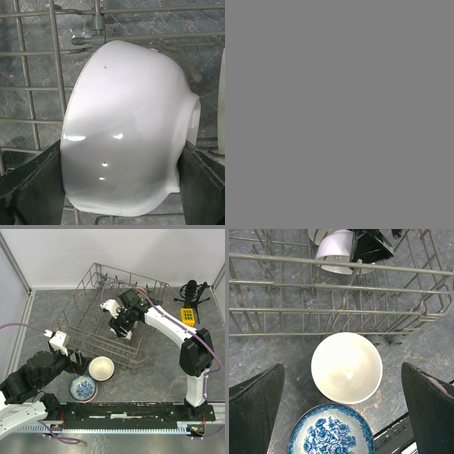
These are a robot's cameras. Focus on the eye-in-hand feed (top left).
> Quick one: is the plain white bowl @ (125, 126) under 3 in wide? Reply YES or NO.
YES
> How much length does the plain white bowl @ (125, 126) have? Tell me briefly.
In real life, the plain white bowl @ (125, 126) is about 3.5 in long.
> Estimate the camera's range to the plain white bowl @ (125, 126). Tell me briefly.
The camera is separated from the plain white bowl @ (125, 126) by 4.7 in.
